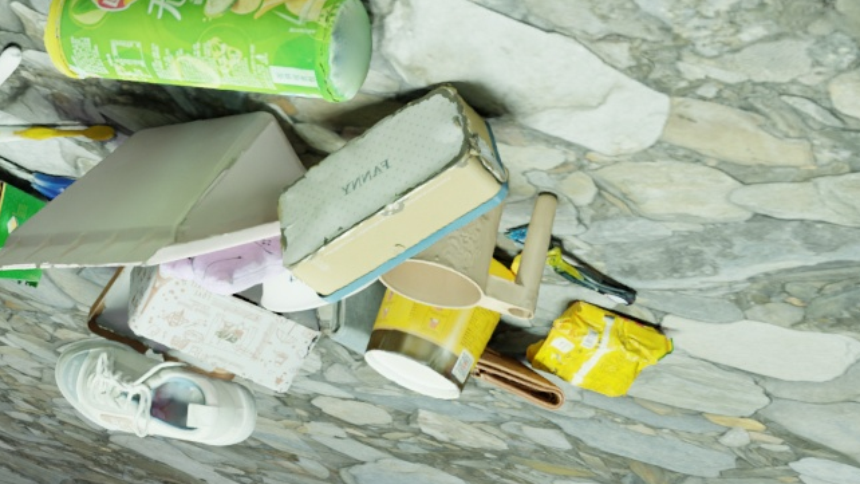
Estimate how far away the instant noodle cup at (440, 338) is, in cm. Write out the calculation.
Edge pixels: (373, 322), (482, 354)
Actual size parallel to the image plane ≈ 10.2 cm
Size in the image = √((482 - 373)² + (354 - 322)²) = 114 px
Focal length ≈ 1230 px
Distance from the camera = focal length · actual size / size in the image = 1230 · 10.2 / 114 = 110.1 cm
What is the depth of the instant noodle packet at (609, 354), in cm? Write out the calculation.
Edge pixels: (528, 356), (672, 344)
Actual size parallel to the image plane ≈ 13.9 cm
Size in the image = √((672 - 528)² + (356 - 344)²) = 144 px
Distance from the camera = focal length · actual size / size in the image = 1230 · 13.9 / 144 = 118.7 cm
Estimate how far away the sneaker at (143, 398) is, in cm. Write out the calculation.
Edge pixels: (54, 368), (254, 430)
Actual size parallel to the image plane ≈ 20.6 cm
Size in the image = √((254 - 54)² + (430 - 368)²) = 209 px
Distance from the camera = focal length · actual size / size in the image = 1230 · 20.6 / 209 = 121.2 cm
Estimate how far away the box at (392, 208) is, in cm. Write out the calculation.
Edge pixels: (283, 262), (491, 132)
Actual size parallel to the image plane ≈ 17.7 cm
Size in the image = √((491 - 283)² + (262 - 132)²) = 245 px
Distance from the camera = focal length · actual size / size in the image = 1230 · 17.7 / 245 = 88.9 cm
